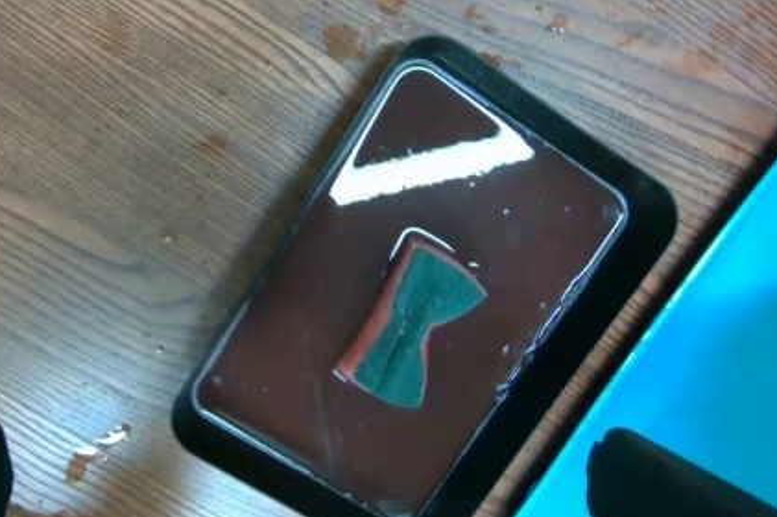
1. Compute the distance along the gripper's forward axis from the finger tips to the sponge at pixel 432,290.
9.7in.
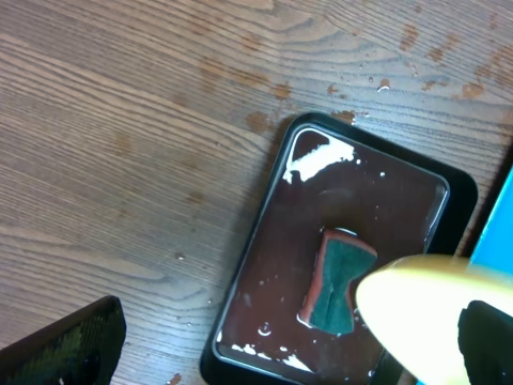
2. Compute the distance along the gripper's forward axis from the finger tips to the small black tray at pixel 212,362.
6.5in.
